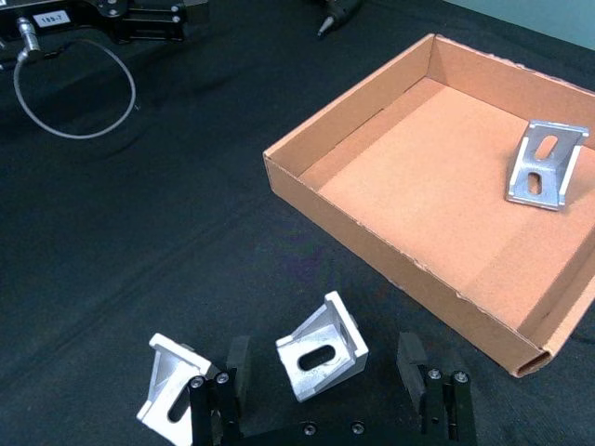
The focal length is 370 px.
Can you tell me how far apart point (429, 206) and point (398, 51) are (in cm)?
20.9

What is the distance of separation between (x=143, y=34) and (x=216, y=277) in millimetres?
191

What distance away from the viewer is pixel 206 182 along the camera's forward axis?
0.972 ft

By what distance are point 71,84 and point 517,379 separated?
473 mm

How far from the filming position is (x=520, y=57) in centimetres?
35.7

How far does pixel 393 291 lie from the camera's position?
0.752 feet

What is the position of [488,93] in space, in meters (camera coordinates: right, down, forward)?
(0.167, -0.114, 0.316)

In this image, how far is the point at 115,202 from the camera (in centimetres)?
29.2

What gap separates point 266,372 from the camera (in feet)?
0.682

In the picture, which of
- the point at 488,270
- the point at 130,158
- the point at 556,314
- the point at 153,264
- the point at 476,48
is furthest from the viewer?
the point at 476,48

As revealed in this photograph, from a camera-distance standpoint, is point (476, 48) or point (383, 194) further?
point (476, 48)

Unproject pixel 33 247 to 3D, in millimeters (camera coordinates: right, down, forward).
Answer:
(-197, 18, 272)

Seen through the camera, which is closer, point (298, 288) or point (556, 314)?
point (556, 314)

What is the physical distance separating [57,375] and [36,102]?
29.7cm

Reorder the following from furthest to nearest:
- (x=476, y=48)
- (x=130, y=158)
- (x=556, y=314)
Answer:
(x=476, y=48) > (x=130, y=158) > (x=556, y=314)

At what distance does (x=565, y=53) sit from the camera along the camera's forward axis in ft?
1.164

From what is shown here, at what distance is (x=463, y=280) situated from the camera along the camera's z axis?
22.8cm

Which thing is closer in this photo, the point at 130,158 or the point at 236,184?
the point at 236,184

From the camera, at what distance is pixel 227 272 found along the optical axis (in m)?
0.247

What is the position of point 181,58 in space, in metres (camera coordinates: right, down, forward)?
(-0.128, -0.185, 0.406)

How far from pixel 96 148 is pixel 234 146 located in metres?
0.129

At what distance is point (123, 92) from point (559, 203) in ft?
1.308

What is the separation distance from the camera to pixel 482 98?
32.4cm
